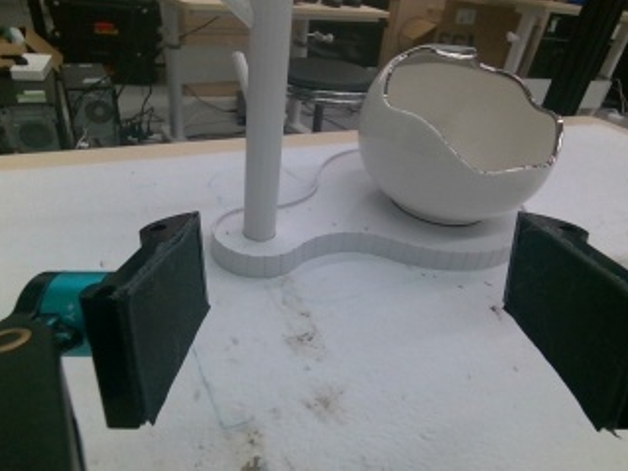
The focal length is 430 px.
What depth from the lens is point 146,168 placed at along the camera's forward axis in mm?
350

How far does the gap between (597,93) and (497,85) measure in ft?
8.34

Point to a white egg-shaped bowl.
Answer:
[457,136]

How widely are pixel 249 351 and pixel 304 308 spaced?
42 mm

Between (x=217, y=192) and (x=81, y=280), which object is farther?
(x=217, y=192)

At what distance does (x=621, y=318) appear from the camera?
70 millimetres

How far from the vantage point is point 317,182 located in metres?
0.34

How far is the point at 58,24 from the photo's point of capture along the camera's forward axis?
92.76 inches

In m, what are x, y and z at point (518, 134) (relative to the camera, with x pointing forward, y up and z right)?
(0.314, 0.075, 0.152)

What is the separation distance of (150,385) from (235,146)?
38.3cm

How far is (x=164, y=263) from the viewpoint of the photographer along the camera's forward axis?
8.0 cm

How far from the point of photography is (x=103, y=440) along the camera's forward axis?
16.4 centimetres

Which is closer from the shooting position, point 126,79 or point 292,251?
point 292,251

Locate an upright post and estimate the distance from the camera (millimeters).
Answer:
[264, 117], 224 millimeters

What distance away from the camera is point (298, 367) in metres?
0.20

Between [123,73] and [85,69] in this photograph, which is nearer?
[85,69]

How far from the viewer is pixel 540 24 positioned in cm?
209.4

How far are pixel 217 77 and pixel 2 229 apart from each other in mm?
1799

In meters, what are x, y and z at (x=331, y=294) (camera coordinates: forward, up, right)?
(0.250, -0.034, 0.010)
